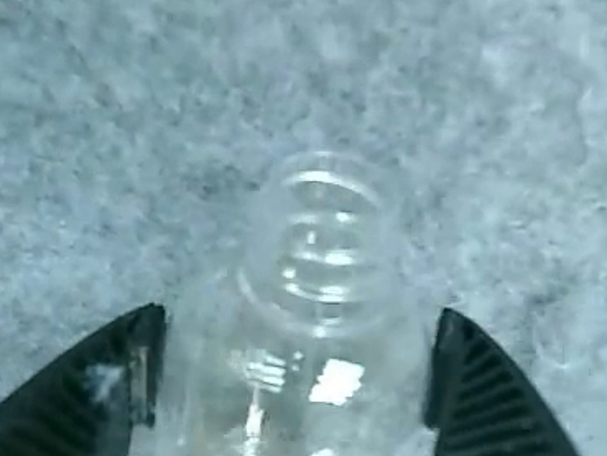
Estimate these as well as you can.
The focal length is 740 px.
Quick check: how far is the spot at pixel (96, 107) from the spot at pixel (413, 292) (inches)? 2.4 inches
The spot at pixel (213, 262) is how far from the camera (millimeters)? 129 millimeters
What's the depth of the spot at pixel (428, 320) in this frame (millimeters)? 131 millimeters
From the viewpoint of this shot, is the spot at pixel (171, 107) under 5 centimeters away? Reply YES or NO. NO
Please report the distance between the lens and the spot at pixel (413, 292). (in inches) 5.1 inches
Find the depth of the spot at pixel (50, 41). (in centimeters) 11.0 centimeters
